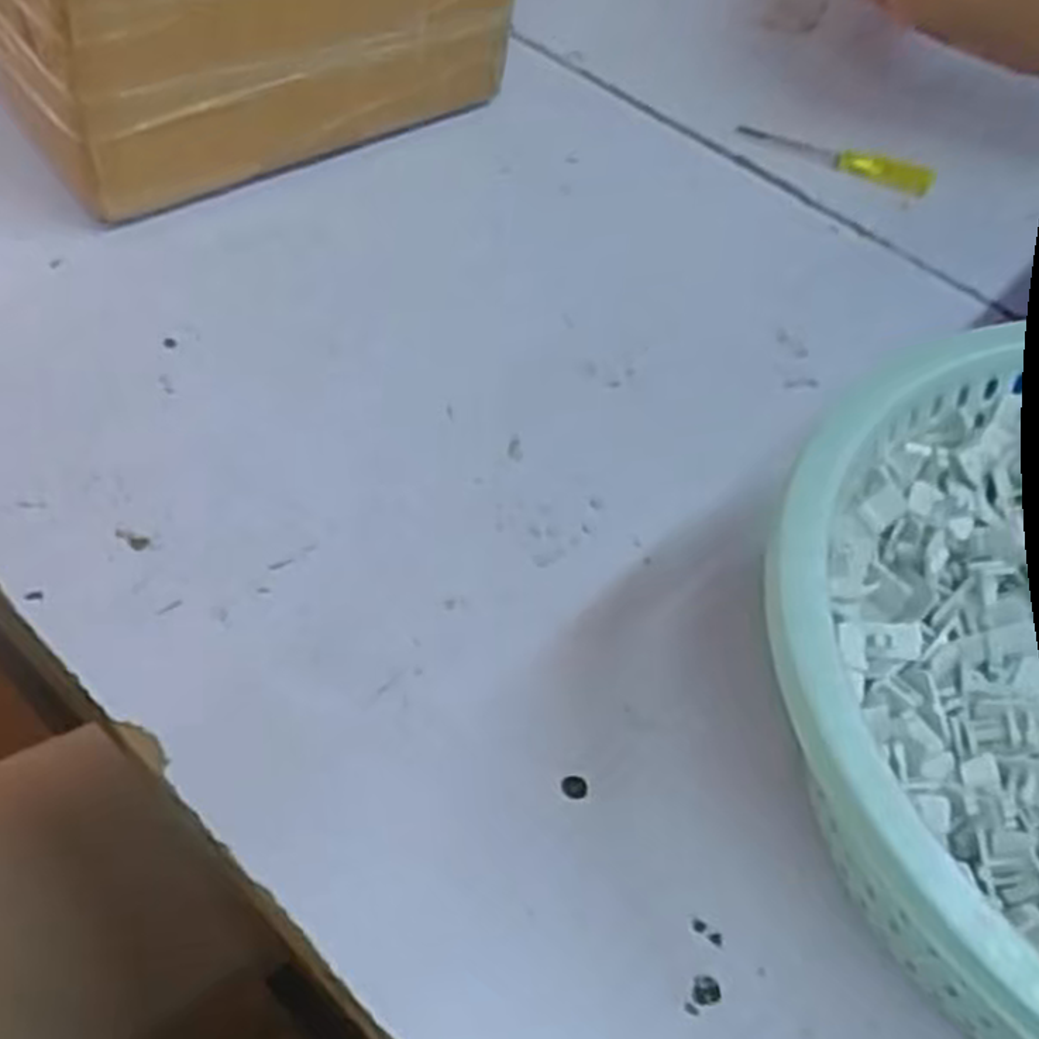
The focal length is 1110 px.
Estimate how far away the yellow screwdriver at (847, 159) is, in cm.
54.5
